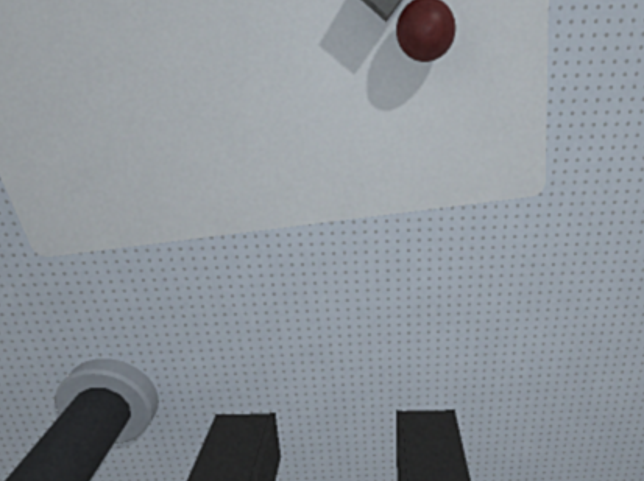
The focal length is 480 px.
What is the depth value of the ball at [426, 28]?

32.3 cm

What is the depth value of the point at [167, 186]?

42.2 cm

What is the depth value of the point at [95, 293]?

46.4 cm

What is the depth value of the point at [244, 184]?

41.6 cm

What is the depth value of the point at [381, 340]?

45.9 cm

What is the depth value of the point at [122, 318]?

47.1 cm

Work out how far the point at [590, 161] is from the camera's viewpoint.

38.3 cm

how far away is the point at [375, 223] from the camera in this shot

41.8 cm

